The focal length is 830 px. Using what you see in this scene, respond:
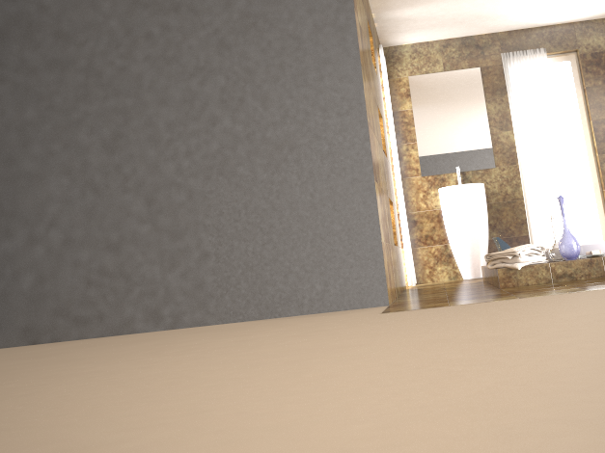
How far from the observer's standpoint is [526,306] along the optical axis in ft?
11.4

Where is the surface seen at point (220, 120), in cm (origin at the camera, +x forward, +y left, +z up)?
(511, 50, 64)

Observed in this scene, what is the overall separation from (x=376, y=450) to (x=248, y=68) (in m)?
4.17

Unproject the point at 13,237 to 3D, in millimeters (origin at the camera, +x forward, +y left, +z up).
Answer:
(5280, 1747, -48)

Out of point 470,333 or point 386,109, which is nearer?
point 470,333

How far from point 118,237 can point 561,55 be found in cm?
550

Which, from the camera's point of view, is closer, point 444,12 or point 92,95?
point 92,95

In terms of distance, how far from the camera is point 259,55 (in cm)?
509

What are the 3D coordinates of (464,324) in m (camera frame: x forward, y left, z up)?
(2.97, -0.56, -0.33)

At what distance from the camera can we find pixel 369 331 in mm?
3180

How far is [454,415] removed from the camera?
1.30 metres

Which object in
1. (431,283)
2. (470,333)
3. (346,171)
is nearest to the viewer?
(470,333)

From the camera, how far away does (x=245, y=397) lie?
5.88 feet

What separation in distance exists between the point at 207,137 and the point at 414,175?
3995mm

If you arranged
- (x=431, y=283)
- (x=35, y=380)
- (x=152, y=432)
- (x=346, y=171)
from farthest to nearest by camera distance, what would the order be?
(x=431, y=283) → (x=346, y=171) → (x=35, y=380) → (x=152, y=432)

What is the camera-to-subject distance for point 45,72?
5300 mm

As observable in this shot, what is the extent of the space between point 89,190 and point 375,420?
415 cm

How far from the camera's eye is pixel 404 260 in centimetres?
849

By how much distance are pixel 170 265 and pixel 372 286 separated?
120 cm

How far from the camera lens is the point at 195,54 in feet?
16.9

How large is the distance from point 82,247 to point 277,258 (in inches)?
46.7

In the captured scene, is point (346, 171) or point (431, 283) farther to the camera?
point (431, 283)

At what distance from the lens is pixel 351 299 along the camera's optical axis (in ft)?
16.2
